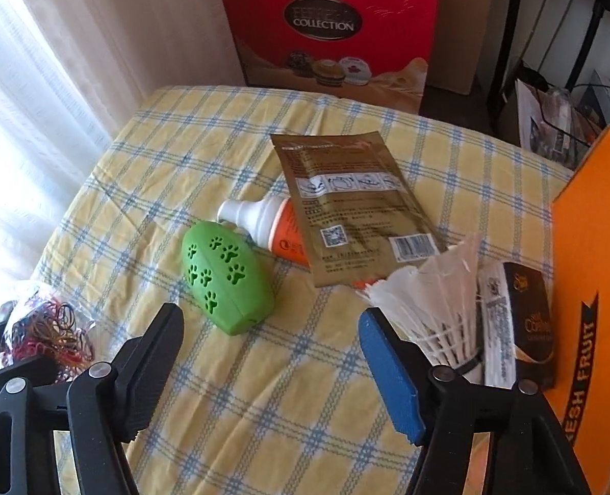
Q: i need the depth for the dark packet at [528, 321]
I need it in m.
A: 0.126
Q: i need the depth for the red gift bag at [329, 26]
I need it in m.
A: 0.366
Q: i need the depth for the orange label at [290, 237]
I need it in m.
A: 0.167
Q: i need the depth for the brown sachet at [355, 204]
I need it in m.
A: 0.175
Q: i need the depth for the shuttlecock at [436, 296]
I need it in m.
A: 0.129
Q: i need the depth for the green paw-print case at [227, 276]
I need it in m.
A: 0.163
